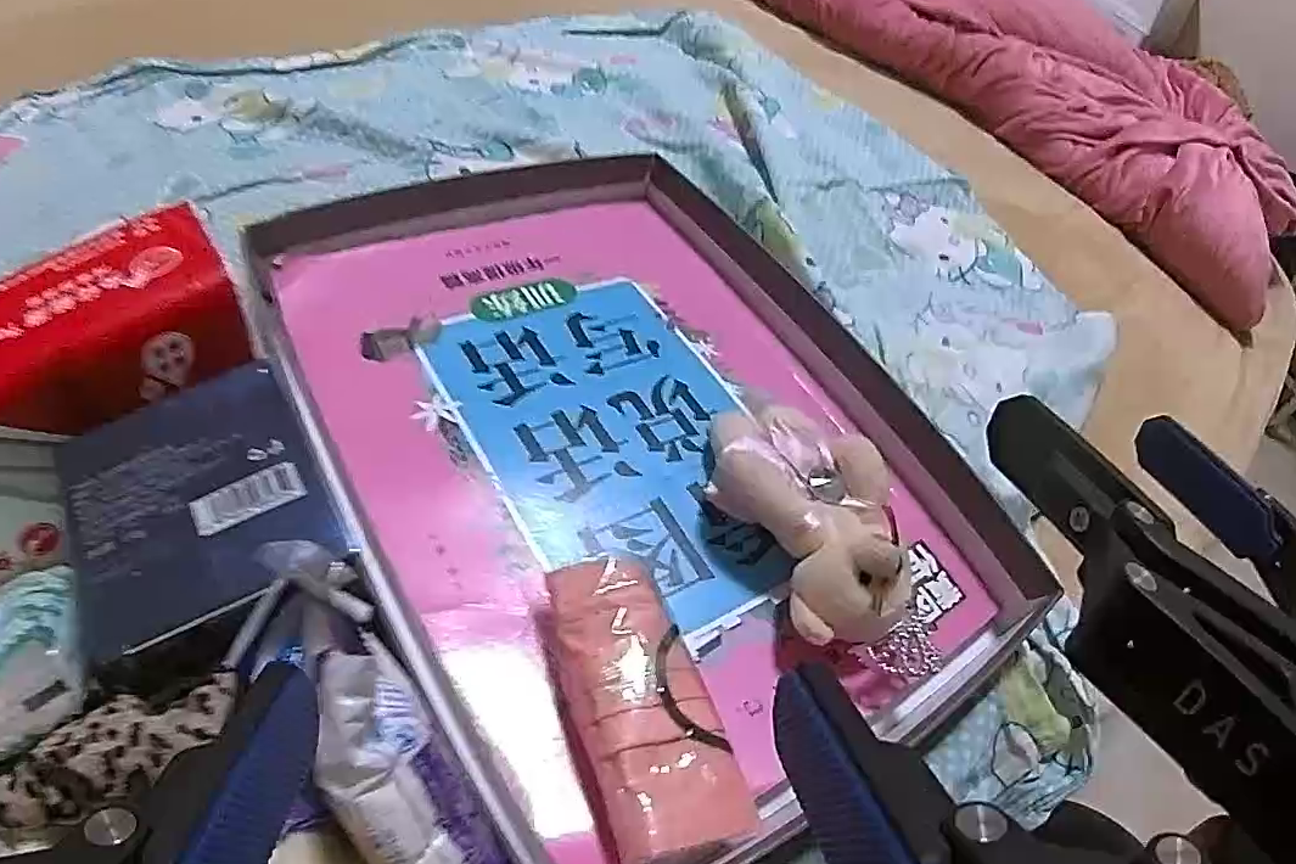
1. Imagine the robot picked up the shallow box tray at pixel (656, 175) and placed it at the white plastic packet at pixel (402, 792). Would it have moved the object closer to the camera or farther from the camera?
Closer
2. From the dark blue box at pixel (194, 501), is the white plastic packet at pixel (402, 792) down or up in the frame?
Down
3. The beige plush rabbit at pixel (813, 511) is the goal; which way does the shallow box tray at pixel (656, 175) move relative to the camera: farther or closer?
Closer
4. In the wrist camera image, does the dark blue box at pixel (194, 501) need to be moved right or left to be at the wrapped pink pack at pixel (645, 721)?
Right
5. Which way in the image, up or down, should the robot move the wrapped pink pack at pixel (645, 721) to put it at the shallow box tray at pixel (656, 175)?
Up
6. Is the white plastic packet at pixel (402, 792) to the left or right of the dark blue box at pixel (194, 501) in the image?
Right
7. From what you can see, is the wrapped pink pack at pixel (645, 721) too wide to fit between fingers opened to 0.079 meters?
No
